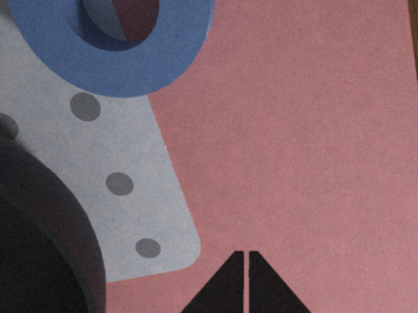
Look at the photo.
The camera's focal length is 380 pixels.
Input: Give an estimate of the distance between the bowl at column 4, row 243 and the surface at column 185, row 140. (Unit: m)
Output: Approx. 0.103 m
Input: I want the one farther from the camera, the surface at column 127, row 244 or the surface at column 185, row 140.
Output: The surface at column 127, row 244
Input: Which is the far one, the surface at column 100, row 123 or the bowl at column 4, row 243?
Output: The bowl at column 4, row 243
Input: Between the surface at column 100, row 123 and the surface at column 298, row 243, how far is it? (Unit: m)
Output: Approx. 0.105 m
Input: The surface at column 349, row 296 — depth? (Unit: m)
Output: Approx. 0.194 m
Input: What is the depth value of the surface at column 152, row 243? (Unit: m)
Output: Approx. 0.188 m
Input: What's the camera depth reading for the surface at column 381, row 30? (Unit: m)
Output: Approx. 0.136 m
Input: what depth is the surface at column 298, row 243 at
(Unit: m)
Output: Approx. 0.182 m
